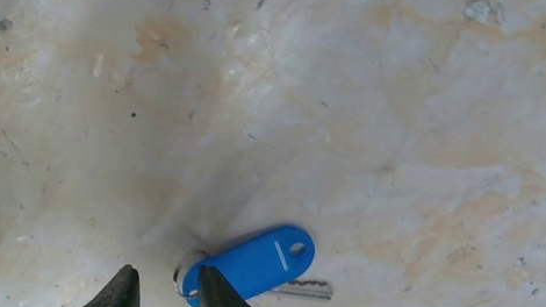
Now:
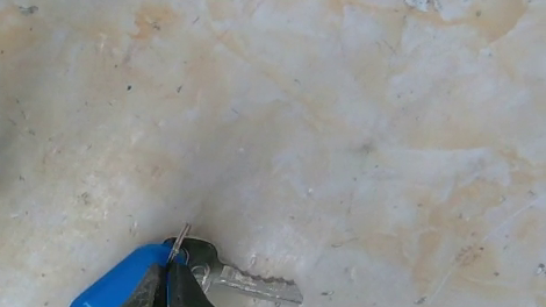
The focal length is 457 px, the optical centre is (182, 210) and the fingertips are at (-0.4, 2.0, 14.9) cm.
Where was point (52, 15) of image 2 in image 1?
[32, 31]
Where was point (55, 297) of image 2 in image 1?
[70, 301]
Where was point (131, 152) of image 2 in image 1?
[139, 180]
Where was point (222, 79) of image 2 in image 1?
[240, 103]
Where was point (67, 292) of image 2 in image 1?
[82, 297]
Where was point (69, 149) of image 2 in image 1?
[70, 178]
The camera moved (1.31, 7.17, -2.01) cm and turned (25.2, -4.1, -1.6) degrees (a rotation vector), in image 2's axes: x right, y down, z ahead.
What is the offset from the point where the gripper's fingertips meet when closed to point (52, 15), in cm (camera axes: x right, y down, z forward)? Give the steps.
Same point in image 1: (32, 31)
Lens distortion: small
Without the rotation = (32, 31) rotated by (-25.2, 4.1, 1.6) degrees = (79, 239)
Shift in y = 239 - 15 = 224 px
Pixels from centre = 239 - 210 = 29 px
Depth = (focal length * move down - pixels from centre * move ahead) / shift = (457 * 7.17 - 29 * (-2.01)) / 224 = (3276.69 - (-58.29)) / 224 = 3334.98 / 224 = 14.9 cm
Right of the camera = (x - centre x) * depth / focal length = (52 - 182) * 14.9 / 457 = -4.2 cm
Down from the camera = (y - centre y) * depth / focal length = (15 - 210) * 14.9 / 457 = -6.4 cm
Offset = (right, down, depth) - fingertips = (-4.2, -6.4, 14.9) - (-0.4, 2.0, 14.9) = (-3.8, -8.4, 0.0) cm
Between the fingers? no
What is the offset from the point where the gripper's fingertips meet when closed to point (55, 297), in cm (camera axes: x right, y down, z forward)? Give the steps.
Same point in image 1: (70, 301)
Lens distortion: small
Without the rotation = (70, 301) rotated by (-25.2, 4.1, 1.6) degrees = (78, 540)
Shift in y = 540 - 297 = 243 px
Pixels from centre = 540 - 210 = 330 px
Depth = (focal length * move down - pixels from centre * move ahead) / shift = (457 * 7.17 - 330 * (-2.01)) / 243 = (3276.69 - (-663.3)) / 243 = 3939.99 / 243 = 16.2 cm
Right of the camera = (x - centre x) * depth / focal length = (55 - 182) * 16.2 / 457 = -4.5 cm
Down from the camera = (y - centre y) * depth / focal length = (297 - 210) * 16.2 / 457 = 3.1 cm
Offset = (right, down, depth) - fingertips = (-4.5, 3.1, 16.2) - (-0.4, 2.0, 14.9) = (-4.1, 1.1, 1.3) cm
Between the fingers? maybe
